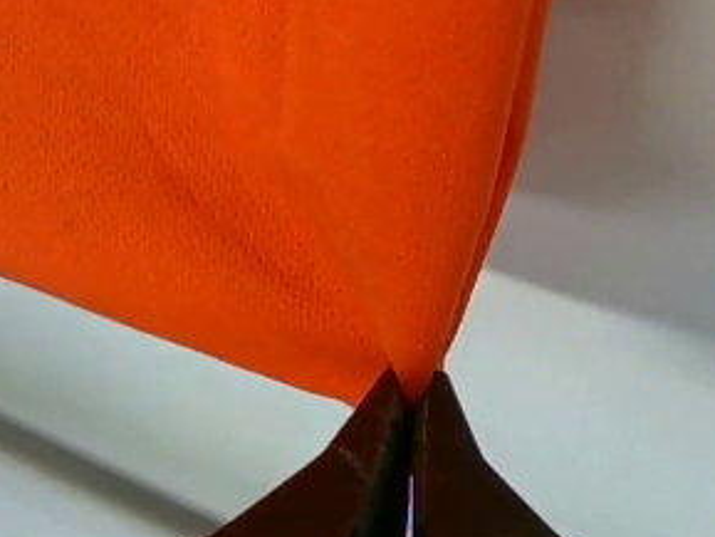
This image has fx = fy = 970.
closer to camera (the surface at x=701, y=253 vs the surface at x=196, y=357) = surface at x=701, y=253
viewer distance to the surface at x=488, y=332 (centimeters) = 19.8
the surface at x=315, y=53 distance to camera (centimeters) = 15.2
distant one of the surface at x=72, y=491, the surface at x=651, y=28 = surface at x=72, y=491
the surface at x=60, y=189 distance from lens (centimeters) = 20.3
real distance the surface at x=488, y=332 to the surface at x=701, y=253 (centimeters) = 5.3
